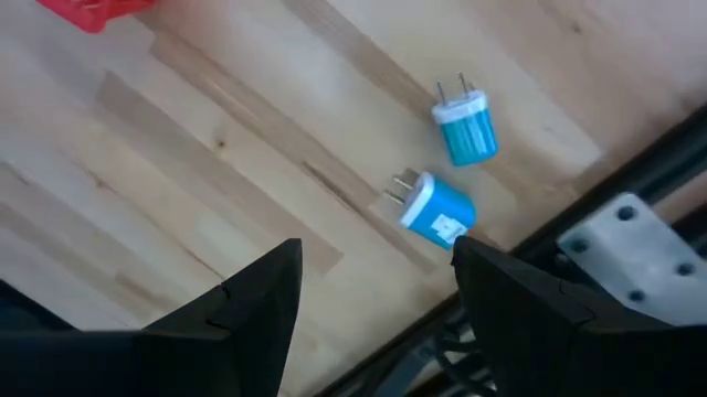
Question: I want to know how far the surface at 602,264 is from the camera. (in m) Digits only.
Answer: 0.227

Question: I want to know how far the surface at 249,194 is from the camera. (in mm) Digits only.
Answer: 275

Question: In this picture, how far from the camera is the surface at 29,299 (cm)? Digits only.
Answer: 36.7

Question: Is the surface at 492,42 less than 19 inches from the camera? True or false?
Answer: True.

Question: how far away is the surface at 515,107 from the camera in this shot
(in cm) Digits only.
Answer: 21.9

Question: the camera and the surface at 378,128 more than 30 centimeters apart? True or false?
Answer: False.

